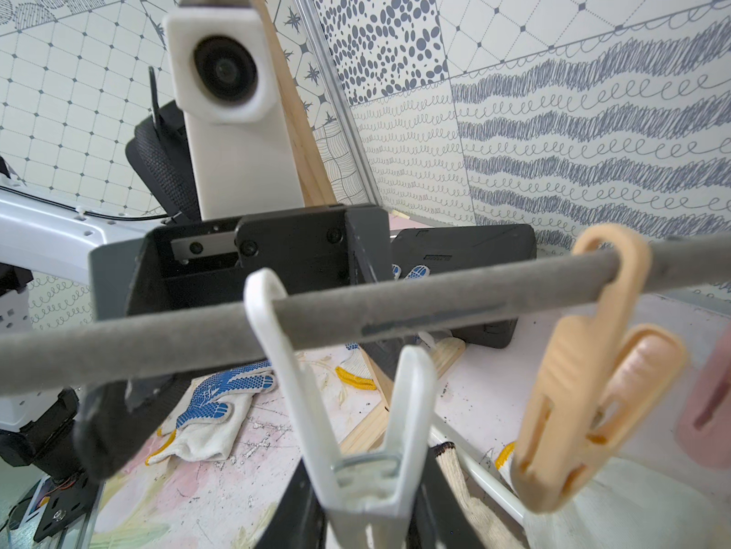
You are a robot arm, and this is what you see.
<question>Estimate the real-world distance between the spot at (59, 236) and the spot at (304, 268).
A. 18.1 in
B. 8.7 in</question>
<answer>B. 8.7 in</answer>
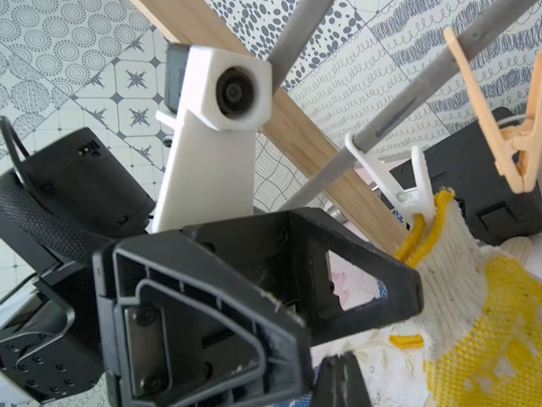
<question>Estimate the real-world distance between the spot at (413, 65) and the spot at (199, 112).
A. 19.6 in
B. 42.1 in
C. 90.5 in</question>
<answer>A. 19.6 in</answer>
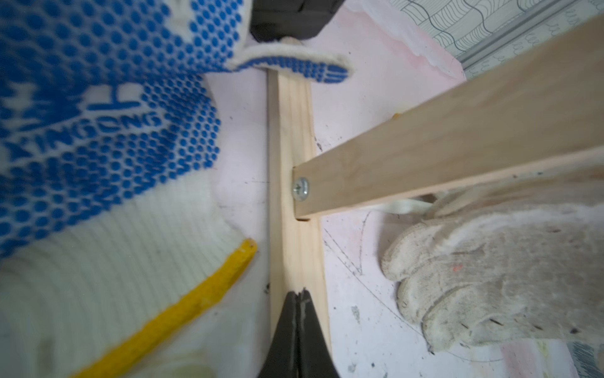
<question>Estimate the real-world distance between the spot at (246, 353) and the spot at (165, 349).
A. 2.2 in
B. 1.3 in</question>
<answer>B. 1.3 in</answer>
